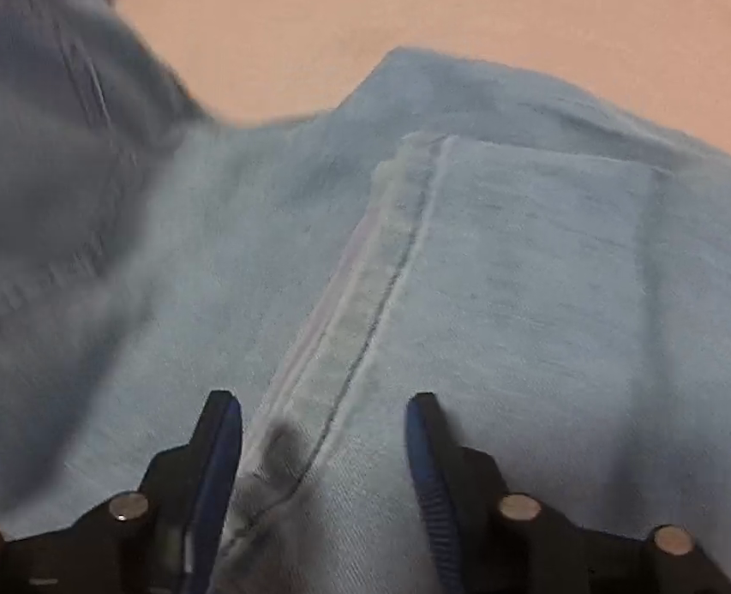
Question: what's the gap in depth from pixel (227, 268) to pixel (264, 17)
(in centimetres)
Answer: 12.0

Question: Distance of pixel (600, 147) from the lens (centimetres)?
Answer: 15.3

Question: Compute the depth of pixel (155, 129) in camera coordinates. (in centimetres)
Answer: 19.4

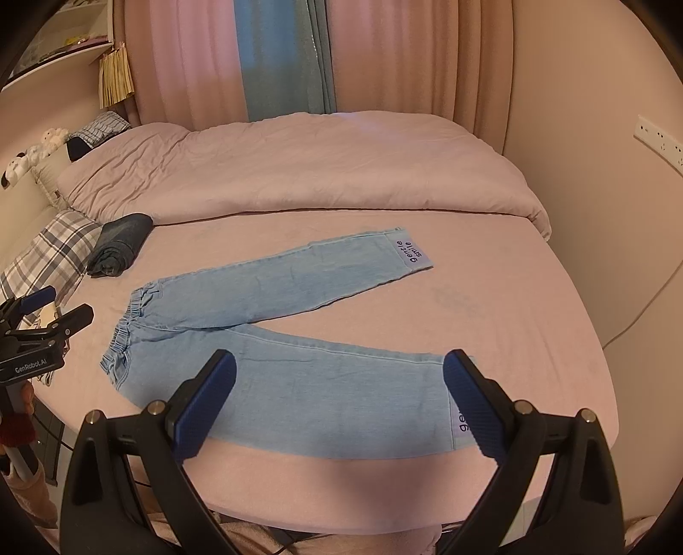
Question: Distance of pixel (454, 264) from the lens (centimetres)?
Answer: 26.5

Question: Compute the depth of pixel (500, 406) in camera coordinates. (in centimetres)
Answer: 6.6

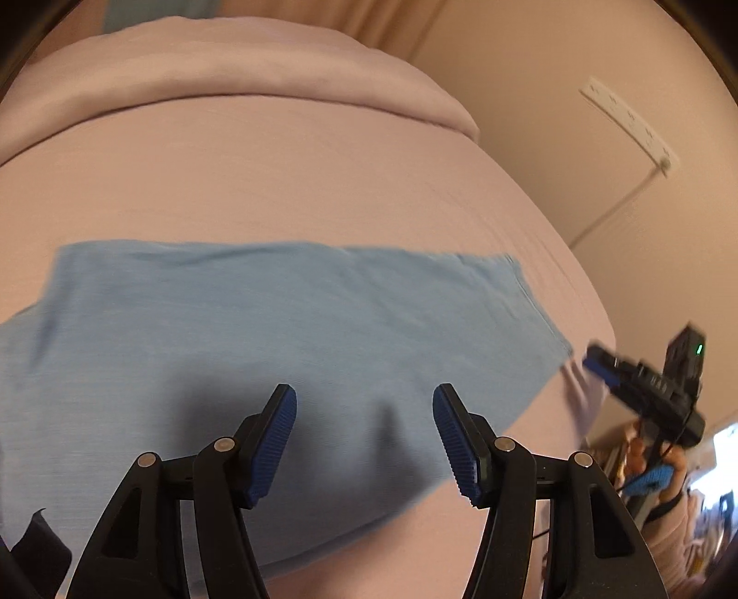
Question: Distance of pixel (217, 337) from the lens (centimetres)?
Answer: 14.1

Question: Compute the depth of pixel (403, 504) in camera coordinates. (in centimetres)
Answer: 13.4

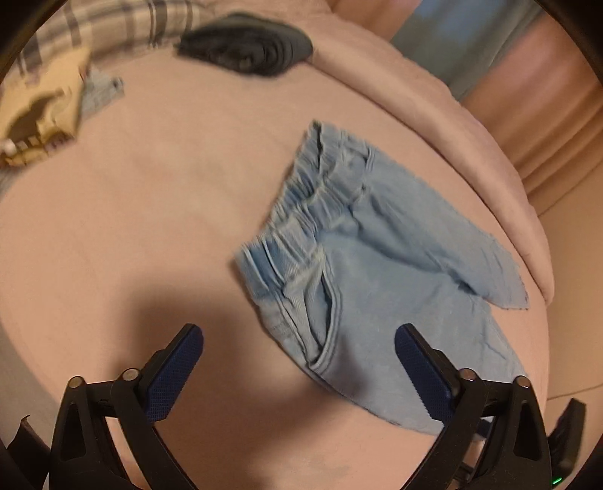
Question: Distance of pixel (117, 132) from the lens (centimetres)?
Answer: 15.3

Question: Compute the depth of pixel (389, 263) in camera coordinates. (in centimetres)
Answer: 20.8

